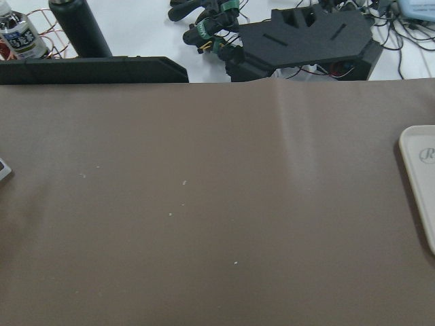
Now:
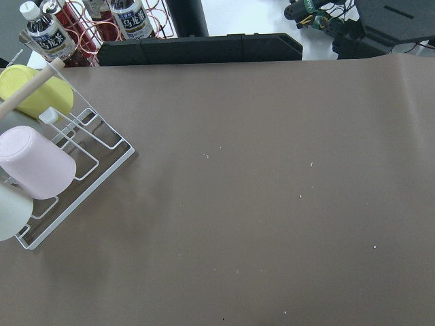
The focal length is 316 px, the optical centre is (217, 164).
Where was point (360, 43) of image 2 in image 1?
[240, 67]
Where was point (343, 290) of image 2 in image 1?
[200, 308]
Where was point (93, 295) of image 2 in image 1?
out of view
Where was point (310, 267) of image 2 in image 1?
[171, 286]
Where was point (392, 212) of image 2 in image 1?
[254, 227]
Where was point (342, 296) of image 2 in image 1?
[199, 314]
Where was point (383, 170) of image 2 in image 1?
[250, 187]
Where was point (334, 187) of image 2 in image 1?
[203, 204]
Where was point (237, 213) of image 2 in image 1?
[106, 233]
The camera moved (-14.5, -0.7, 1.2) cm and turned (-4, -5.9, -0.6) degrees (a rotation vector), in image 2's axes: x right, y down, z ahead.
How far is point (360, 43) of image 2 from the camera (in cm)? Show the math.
Match in image 1: (240, 67)
Lens distortion: small
With the camera's turn undone = (240, 67) rotated by (4, 5.9, 0.6) degrees = (275, 41)
Shift in x = 275 - 360 = -85 px
Pixels from centre = 275 - 217 = 58 px
Depth = (focal length · move right - pixels from centre · move ahead) / shift = (316 · (-14.5) - 58 · 1.2) / (-85) = (-4582 - 69.6) / (-85) = -4651.6 / (-85) = 54.7 cm
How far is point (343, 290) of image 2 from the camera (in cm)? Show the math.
Match in image 1: (200, 308)
Lens distortion: small
With the camera's turn undone = (200, 308) rotated by (4, 5.9, 0.6) degrees = (231, 282)
Shift in x = 231 - 343 = -112 px
Pixels from centre = 231 - 217 = 14 px
Depth = (focal length · move right - pixels from centre · move ahead) / shift = (316 · (-14.5) - 14 · 1.2) / (-112) = (-4582 - 16.8) / (-112) = -4598.8 / (-112) = 41.1 cm
